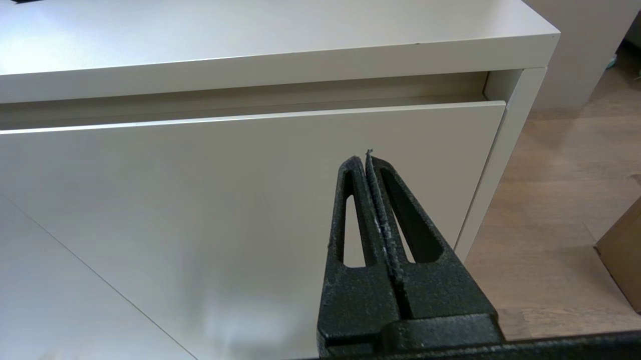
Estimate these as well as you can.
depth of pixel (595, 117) Approximately 58.3 in
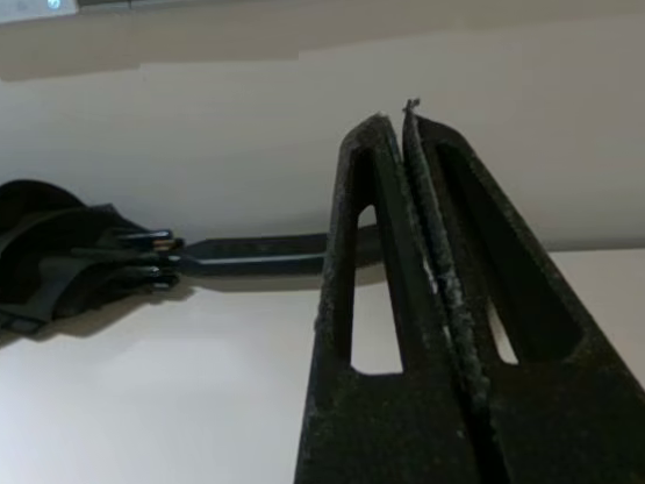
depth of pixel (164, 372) Approximately 16.5 in
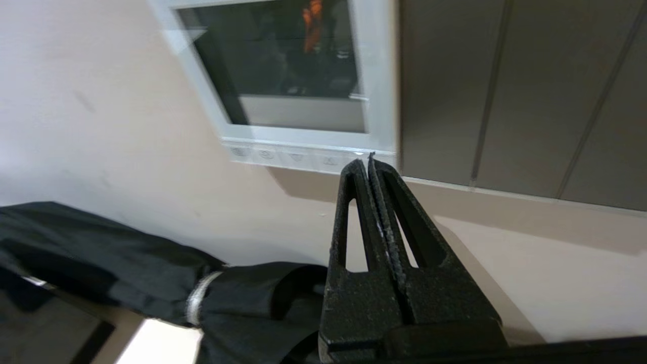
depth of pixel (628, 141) Approximately 3.6 in
